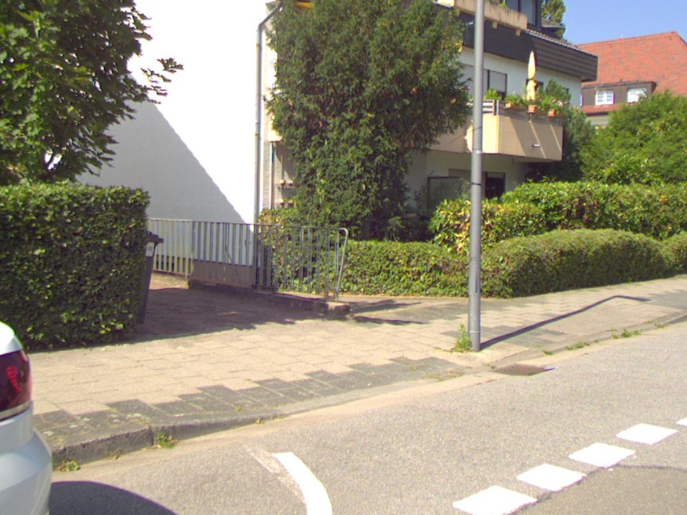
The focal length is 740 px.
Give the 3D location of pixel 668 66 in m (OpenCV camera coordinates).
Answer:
(19.86, -11.41, 47.38)

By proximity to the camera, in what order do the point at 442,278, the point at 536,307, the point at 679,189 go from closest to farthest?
the point at 536,307, the point at 442,278, the point at 679,189

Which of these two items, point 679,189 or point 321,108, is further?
point 679,189

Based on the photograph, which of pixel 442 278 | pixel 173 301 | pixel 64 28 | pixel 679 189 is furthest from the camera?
pixel 679 189

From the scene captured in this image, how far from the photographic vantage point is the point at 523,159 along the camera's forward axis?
74.2 ft

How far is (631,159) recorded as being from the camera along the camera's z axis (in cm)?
2034

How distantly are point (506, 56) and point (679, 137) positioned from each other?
16.4 ft

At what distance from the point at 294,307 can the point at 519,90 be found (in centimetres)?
1464

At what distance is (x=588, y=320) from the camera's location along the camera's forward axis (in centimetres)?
1039

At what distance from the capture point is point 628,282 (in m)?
14.5

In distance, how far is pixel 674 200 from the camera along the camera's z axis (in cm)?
1900

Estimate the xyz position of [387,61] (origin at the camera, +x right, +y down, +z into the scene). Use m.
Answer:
(0.80, -3.51, 13.63)

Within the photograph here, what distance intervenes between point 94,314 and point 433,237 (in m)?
8.61

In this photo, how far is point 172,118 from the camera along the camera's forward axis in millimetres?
18276

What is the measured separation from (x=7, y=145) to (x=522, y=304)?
298 inches

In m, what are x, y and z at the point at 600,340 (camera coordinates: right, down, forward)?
(2.98, 0.92, 9.15)

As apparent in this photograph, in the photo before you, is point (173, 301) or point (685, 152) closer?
point (173, 301)

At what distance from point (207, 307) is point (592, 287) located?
7392mm

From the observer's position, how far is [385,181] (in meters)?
14.0

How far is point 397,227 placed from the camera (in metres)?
14.3

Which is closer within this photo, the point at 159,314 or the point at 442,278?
the point at 159,314

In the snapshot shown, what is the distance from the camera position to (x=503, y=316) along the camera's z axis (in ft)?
33.6

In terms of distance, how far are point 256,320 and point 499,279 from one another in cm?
505
